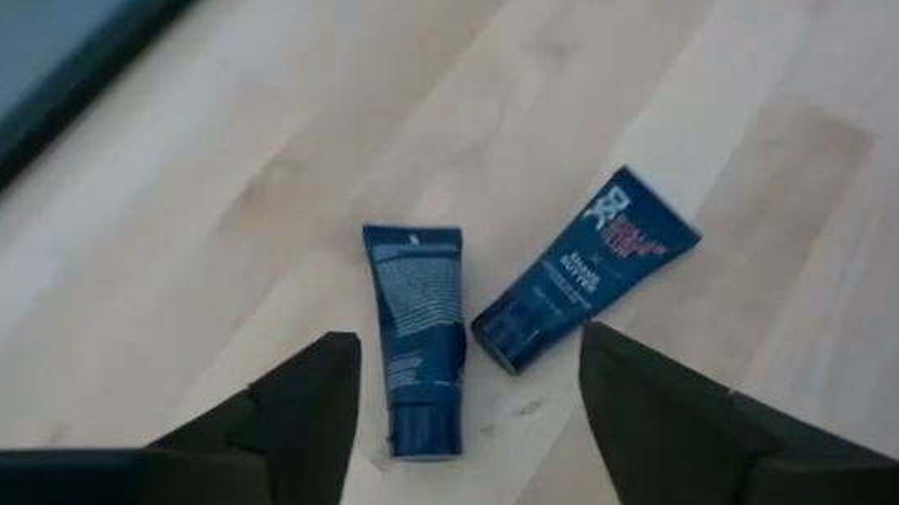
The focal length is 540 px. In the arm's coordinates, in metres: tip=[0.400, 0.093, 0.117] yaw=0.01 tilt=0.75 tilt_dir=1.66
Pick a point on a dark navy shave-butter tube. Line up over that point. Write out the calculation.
Dark navy shave-butter tube: at (624, 235)
Where the gripper would land: (467, 408)
Error right in the picture ≈ 0.069 m
Error up in the picture ≈ 0.067 m
Picture right, in the arm's axes = (cos(yaw), sin(yaw)) = (cos(0.01), sin(0.01)) = (1.000, 0.010)
Picture up, in the arm's axes = (-sin(yaw), cos(yaw)) = (-0.010, 1.000)
Move = error right * picture right + error up * picture up = 0.069 * (1.000, 0.010) + 0.067 * (-0.010, 1.000) = (0.068, 0.068) m
Goal = tip + move = (0.400, 0.093) + (0.068, 0.068) = (0.468, 0.161) m
Distance to move = sqrt(0.068^2 + 0.068^2) = 0.096 m
Lined up to begin with (within 0.02 m)? 0.096 >= 0.02, so no
